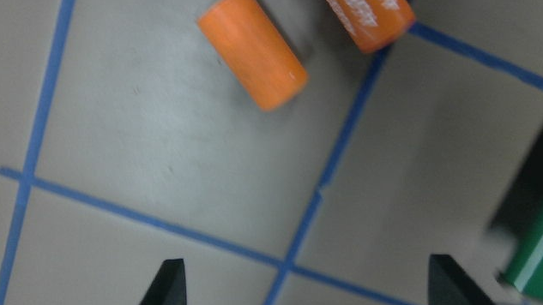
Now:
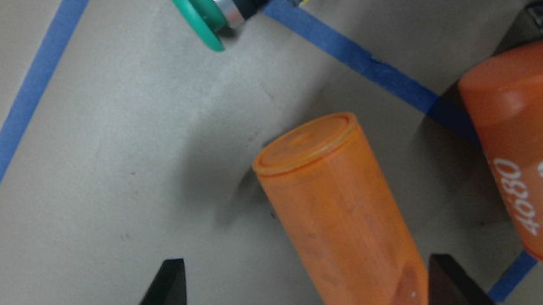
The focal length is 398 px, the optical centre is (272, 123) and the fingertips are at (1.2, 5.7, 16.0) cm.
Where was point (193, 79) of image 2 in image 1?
out of view
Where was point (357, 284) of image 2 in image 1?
[260, 73]
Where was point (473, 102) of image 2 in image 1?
out of view
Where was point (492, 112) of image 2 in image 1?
out of view
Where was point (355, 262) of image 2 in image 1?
[256, 61]
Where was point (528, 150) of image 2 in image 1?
out of view
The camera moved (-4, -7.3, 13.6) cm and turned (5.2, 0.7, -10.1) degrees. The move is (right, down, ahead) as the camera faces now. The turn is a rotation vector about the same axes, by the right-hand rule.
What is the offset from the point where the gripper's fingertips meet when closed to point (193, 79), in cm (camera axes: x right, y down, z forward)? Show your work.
In image 1: out of view, so can't triangulate
Depth ≈ 17.6 cm
Right of the camera = (x - centre x) × depth / focal length = (193 - 272) × 17.6 / 398 = -3.5 cm
Down from the camera = (y - centre y) × depth / focal length = (79 - 123) × 17.6 / 398 = -1.9 cm
From the fingertips = (right, down, depth) - fingertips = (-3.5, -1.9, 17.6) - (1.2, 5.7, 16.0) = (-4.7, -7.6, 1.6) cm
Is that point where the fingertips would close? no
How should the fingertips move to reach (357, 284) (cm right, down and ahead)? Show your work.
In image 1: (260, 73)
Lens distortion: small
With the camera's turn undone = (260, 73) rotated by (-5.2, -0.7, 10.1) degrees = (261, 107)
Parallax in y = 107 - 284 = -177 px
Pixels from centre = 107 - 123 = -16 px
Depth = (focal length × move down - pixels from centre × move ahead) / parallax = (398 × (-7.3) - (-16) × 13.6) / (-177) = (-2905.4 - (-217.6)) / (-177) = -2687.8 / (-177) = 15.2 cm
Right of the camera = (x - centre x) × depth / focal length = (357 - 272) × 15.2 / 398 = 3.2 cm
Down from the camera = (y - centre y) × depth / focal length = (284 - 123) × 15.2 / 398 = 6.1 cm
From the fingertips = (right, down, depth) - fingertips = (3.2, 6.1, 15.2) - (1.2, 5.7, 16.0) = (2.0, 0.4, -0.8) cm
Is that point where the fingertips would close? yes
